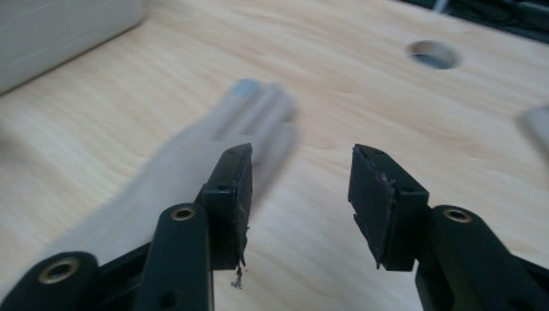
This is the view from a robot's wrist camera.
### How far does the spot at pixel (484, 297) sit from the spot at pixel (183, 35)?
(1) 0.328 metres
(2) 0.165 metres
(1)

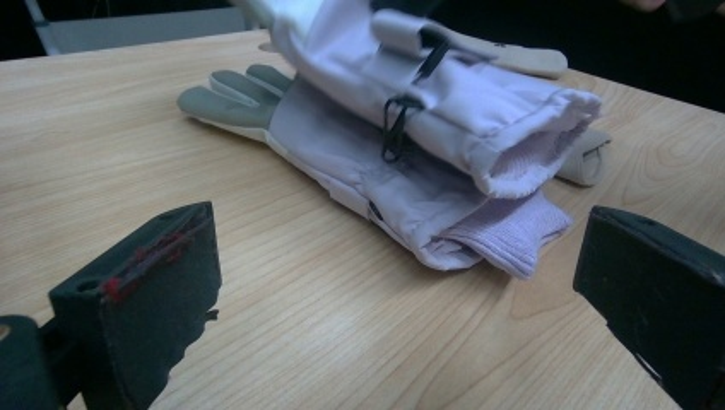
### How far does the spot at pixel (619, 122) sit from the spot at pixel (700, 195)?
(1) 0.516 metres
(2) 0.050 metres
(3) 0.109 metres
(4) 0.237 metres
(3)

